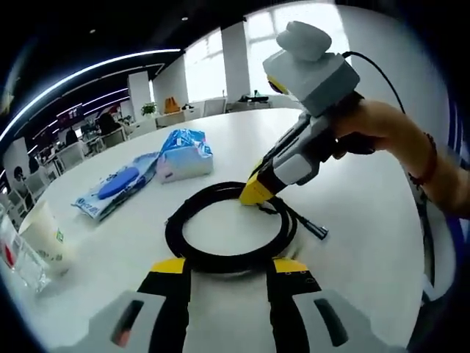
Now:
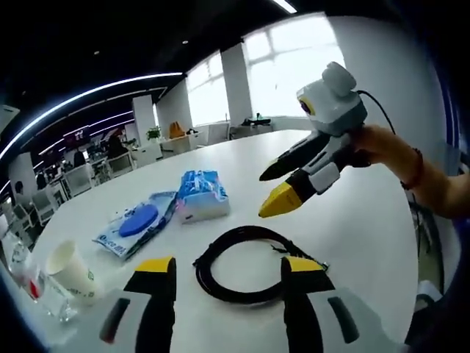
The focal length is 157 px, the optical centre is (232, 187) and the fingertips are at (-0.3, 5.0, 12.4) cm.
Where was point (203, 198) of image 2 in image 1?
[184, 154]
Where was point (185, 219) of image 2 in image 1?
[165, 178]
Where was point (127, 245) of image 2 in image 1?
[102, 205]
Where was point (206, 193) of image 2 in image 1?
[188, 148]
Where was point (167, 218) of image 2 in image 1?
[147, 177]
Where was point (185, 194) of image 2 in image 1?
[165, 149]
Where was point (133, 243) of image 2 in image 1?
[108, 203]
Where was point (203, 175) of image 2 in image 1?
[187, 132]
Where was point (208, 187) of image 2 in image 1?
[192, 142]
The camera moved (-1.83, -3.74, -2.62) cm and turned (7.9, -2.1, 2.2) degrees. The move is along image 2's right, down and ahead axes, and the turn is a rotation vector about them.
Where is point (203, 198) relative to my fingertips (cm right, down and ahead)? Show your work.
In image 1: (184, 154)
Lens distortion: too large to triangulate
Depth: about 27.9 cm
Right of the camera: about -5.3 cm
Down from the camera: about 2.1 cm
From the fingertips = (right, down, depth) - fingertips = (-5.3, 2.1, 27.9) - (-0.3, 5.0, 12.4) = (-5.0, -2.9, 15.5) cm
If I closed now, would that point be between the fingertips? no
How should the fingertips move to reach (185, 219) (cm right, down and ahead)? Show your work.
In image 1: (165, 178)
Lens distortion: too large to triangulate
Depth: about 28.4 cm
Right of the camera: about -9.0 cm
Down from the camera: about 6.1 cm
From the fingertips = (right, down, depth) - fingertips = (-9.0, 6.1, 28.4) - (-0.3, 5.0, 12.4) = (-8.7, 1.1, 16.0) cm
If I closed now, would that point be between the fingertips? no
